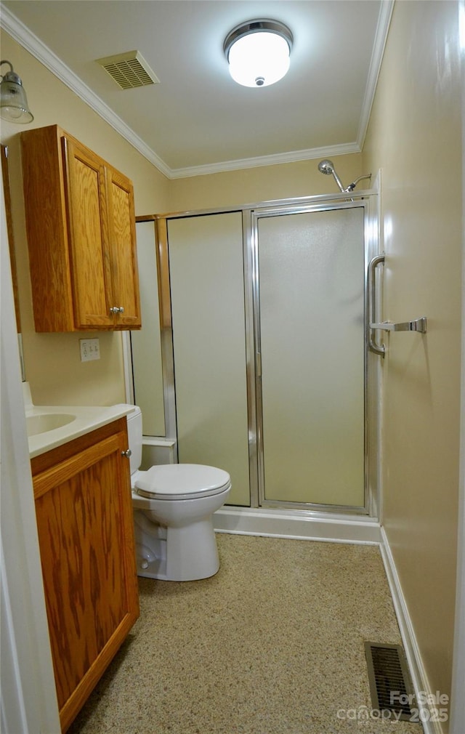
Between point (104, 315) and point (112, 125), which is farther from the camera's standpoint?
point (112, 125)

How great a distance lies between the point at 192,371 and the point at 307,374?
2.36 feet

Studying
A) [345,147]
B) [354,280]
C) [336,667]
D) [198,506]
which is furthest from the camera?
[345,147]

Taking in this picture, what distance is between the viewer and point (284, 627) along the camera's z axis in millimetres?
1473

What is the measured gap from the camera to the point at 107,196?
1721 millimetres

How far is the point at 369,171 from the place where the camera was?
2299 mm

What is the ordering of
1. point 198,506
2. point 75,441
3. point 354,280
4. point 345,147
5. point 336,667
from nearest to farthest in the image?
point 75,441 < point 336,667 < point 198,506 < point 354,280 < point 345,147

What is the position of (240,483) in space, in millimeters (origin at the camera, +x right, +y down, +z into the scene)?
(53, 737, 2303)

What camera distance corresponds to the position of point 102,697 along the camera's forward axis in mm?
1213

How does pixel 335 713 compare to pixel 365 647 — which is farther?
pixel 365 647

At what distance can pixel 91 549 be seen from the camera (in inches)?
44.9

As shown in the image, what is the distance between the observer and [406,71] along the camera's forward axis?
126 cm

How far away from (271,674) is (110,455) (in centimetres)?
95

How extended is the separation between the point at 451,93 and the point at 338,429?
65.3 inches

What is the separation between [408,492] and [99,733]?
4.11 feet

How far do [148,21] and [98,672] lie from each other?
2.48 meters

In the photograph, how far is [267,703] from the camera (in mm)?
1172

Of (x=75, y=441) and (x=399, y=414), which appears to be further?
(x=399, y=414)

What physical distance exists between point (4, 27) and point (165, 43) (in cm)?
66

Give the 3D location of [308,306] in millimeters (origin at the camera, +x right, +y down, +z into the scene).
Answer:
(442, -353, 2121)

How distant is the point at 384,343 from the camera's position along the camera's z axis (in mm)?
1841

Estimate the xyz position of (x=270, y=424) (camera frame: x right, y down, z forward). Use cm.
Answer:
(23, 36, 224)

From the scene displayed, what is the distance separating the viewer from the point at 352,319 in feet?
6.81
